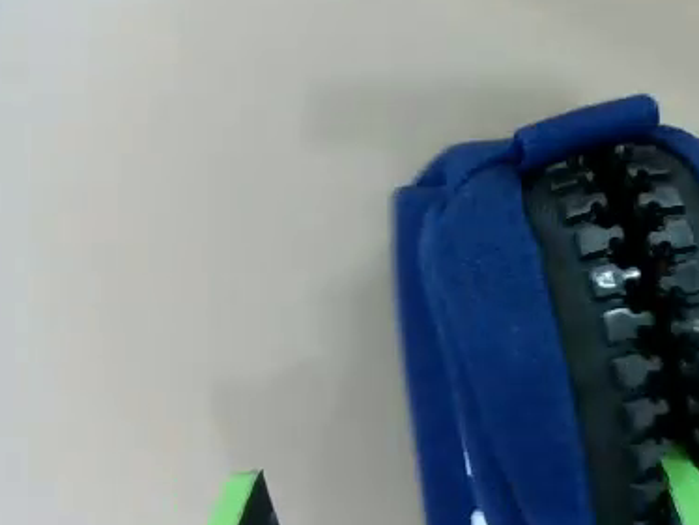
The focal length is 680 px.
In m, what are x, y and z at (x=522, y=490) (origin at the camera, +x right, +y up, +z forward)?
(0.034, -0.046, 0.128)

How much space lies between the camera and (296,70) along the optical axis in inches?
8.45

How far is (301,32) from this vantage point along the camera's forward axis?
0.697ft

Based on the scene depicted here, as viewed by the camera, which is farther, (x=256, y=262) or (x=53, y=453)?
(x=53, y=453)

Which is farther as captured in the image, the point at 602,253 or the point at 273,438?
the point at 273,438

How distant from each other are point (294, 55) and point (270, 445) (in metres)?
0.135

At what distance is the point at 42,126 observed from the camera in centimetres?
23.9

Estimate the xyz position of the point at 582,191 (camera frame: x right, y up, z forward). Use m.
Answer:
(0.047, 0.015, 0.131)

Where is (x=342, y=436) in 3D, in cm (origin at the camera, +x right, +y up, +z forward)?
(-0.3, -6.0, 23.0)

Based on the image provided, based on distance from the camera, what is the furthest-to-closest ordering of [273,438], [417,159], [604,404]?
[273,438] → [417,159] → [604,404]

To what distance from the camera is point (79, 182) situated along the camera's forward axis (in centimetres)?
23.8

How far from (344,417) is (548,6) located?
151 millimetres

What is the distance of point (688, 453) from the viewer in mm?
118

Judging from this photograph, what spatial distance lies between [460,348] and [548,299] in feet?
0.067

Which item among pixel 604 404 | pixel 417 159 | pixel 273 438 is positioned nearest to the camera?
pixel 604 404

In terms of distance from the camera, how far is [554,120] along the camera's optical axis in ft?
0.455

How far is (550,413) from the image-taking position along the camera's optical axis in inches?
4.93

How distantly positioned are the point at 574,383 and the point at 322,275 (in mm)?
113

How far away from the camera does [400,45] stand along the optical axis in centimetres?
20.6

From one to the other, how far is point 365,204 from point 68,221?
0.114 meters

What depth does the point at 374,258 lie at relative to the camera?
0.716ft

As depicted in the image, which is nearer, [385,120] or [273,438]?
[385,120]

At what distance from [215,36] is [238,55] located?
0.011 metres
